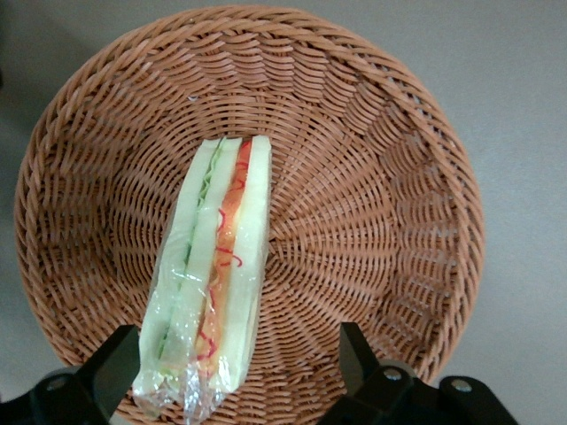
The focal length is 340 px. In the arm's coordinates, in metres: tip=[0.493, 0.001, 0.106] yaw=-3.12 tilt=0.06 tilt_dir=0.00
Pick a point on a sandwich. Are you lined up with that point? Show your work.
Sandwich: at (216, 266)
Going straight down, the gripper lands at: (264, 310)
Gap right in the picture: about -0.022 m
Gap up in the picture: about 0.026 m
Picture right, in the arm's axes = (cos(yaw), sin(yaw)) = (cos(-3.12), sin(-3.12)) = (-1.000, -0.022)
Picture up, in the arm's axes = (-sin(yaw), cos(yaw)) = (0.022, -1.000)
Move = gap right * picture right + gap up * picture up = -0.022 * (-1.000, -0.022) + 0.026 * (0.022, -1.000) = (0.023, -0.026) m
Goal = tip + move = (0.493, 0.001) + (0.023, -0.026) = (0.516, -0.025) m
Length of the move = sqrt(0.023^2 + (-0.026)^2) = 0.035 m
Lined up (within 0.02 m)? 0.035 >= 0.02, so no
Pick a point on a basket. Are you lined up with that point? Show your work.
Basket: at (390, 221)
Going straight down, the gripper lands at: (264, 310)
Gap right in the picture: about 0.082 m
Gap up in the picture: about 0.033 m
Picture right, in the arm's axes = (cos(yaw), sin(yaw)) = (cos(-3.12), sin(-3.12)) = (-1.000, -0.022)
Picture up, in the arm's axes = (-sin(yaw), cos(yaw)) = (0.022, -1.000)
Move = gap right * picture right + gap up * picture up = 0.082 * (-1.000, -0.022) + 0.033 * (0.022, -1.000) = (-0.081, -0.035) m
Goal = tip + move = (0.493, 0.001) + (-0.081, -0.035) = (0.412, -0.034) m
Length of the move = sqrt((-0.081)^2 + (-0.035)^2) = 0.088 m
Lined up (within 0.02 m)? 0.088 >= 0.02, so no
